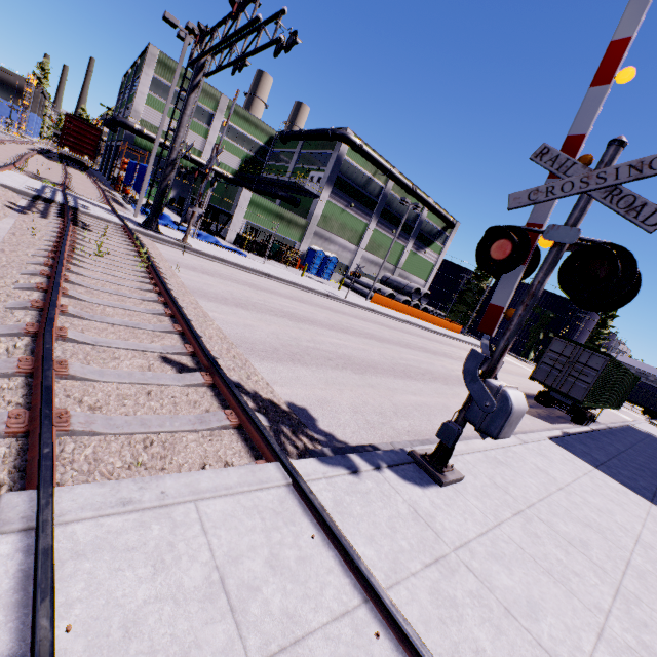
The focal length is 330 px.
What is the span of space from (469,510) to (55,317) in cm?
654

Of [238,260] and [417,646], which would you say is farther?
[238,260]

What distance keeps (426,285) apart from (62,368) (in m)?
51.7

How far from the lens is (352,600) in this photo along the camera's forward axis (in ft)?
8.52

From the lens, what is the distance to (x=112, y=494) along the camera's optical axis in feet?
8.41

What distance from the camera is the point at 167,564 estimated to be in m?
2.28

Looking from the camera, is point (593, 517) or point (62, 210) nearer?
point (593, 517)

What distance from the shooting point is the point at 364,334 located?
15.8 m

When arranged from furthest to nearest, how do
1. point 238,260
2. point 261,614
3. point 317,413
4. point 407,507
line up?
point 238,260, point 317,413, point 407,507, point 261,614

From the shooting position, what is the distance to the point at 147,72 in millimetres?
35062

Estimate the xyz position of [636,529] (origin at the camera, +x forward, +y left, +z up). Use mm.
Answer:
(6371, -5983, -3892)

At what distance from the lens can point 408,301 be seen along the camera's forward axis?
41.0 metres

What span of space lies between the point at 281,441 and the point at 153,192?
44.7 m

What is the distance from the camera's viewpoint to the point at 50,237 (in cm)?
884

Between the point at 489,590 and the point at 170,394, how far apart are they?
14.0 feet

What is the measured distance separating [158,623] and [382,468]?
3.18 m

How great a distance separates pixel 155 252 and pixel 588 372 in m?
18.6

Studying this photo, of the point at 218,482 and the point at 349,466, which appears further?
the point at 349,466

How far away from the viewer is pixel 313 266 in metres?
35.8

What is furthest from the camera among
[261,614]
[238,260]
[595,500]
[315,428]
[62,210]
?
[238,260]

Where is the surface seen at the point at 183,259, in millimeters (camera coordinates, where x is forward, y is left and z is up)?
(14438, 6384, 3045)

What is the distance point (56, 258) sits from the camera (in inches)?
287

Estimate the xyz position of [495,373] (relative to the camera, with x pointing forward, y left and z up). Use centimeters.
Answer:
(484, -246, -66)
